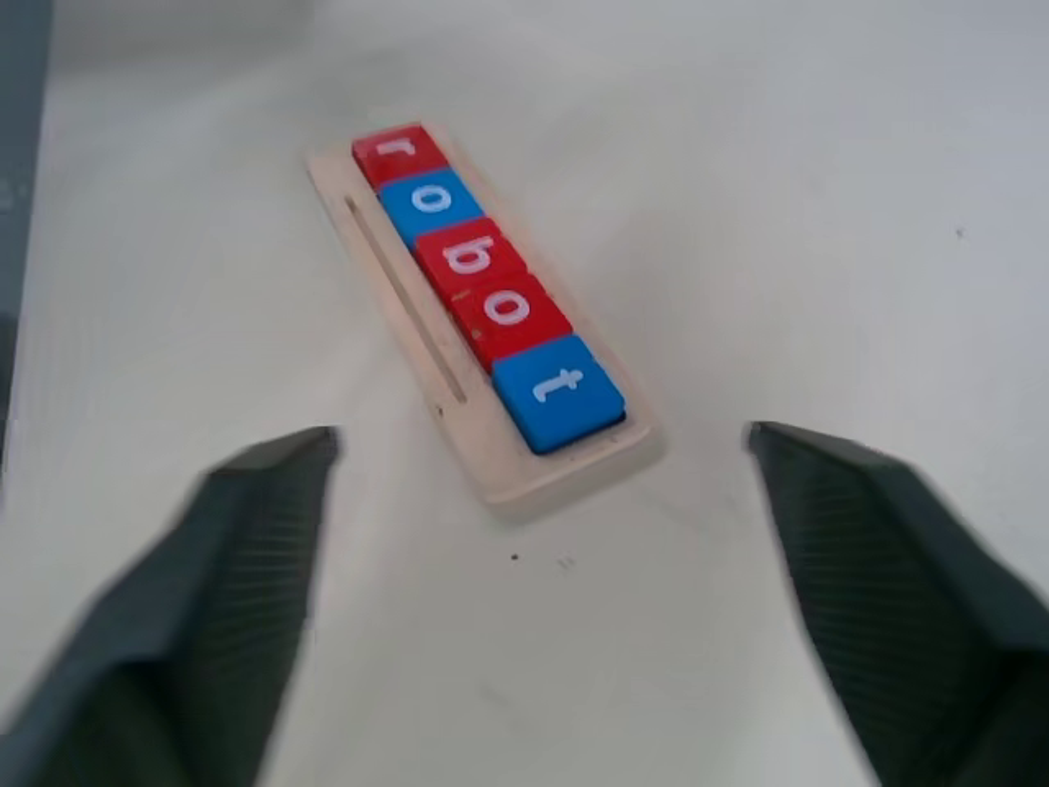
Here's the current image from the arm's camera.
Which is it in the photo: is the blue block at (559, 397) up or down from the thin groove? down
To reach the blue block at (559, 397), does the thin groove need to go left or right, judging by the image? right
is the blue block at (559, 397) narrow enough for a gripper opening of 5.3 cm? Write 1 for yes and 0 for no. 1
